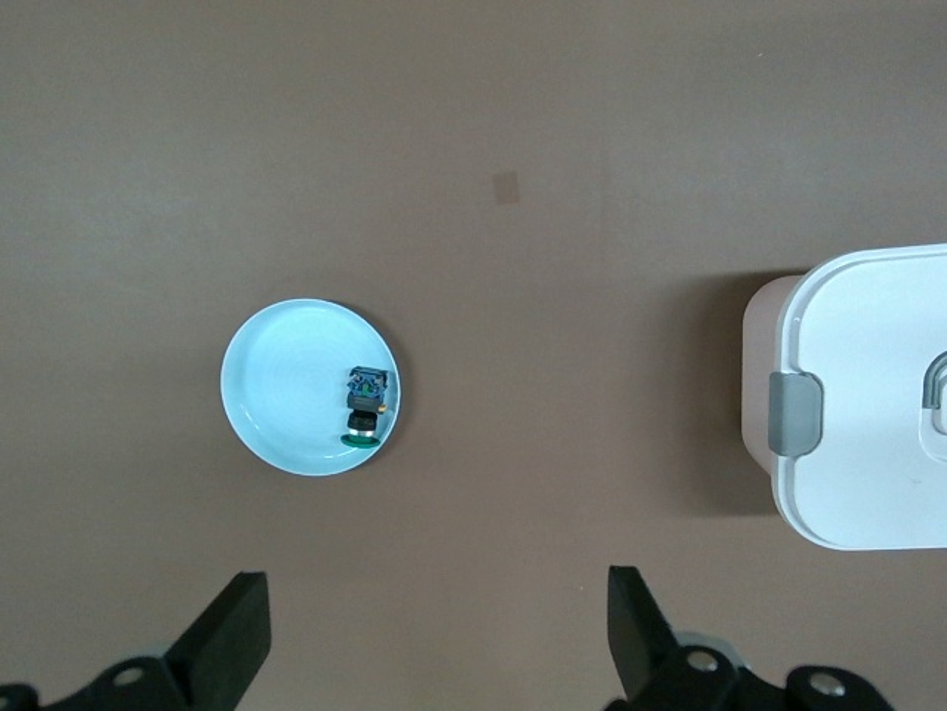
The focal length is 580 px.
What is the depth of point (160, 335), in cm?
59.6
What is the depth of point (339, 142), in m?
0.558
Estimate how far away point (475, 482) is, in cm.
61.2
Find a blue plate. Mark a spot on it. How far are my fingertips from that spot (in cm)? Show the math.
Where the fingertips would meet: at (442, 579), depth ≈ 16.4 cm
Blue plate: at (290, 359), depth ≈ 59.3 cm
Forward = object depth − fingertip depth = 59.3 − 16.4 = 42.9 cm
Right of the fingertips ≈ -18.4 cm
Down from the fingertips ≈ -6.5 cm
Total distance = √(forward² + right² + down²) = √(42.9² + (-18.4)² + (-6.5)²) = 47.1 cm
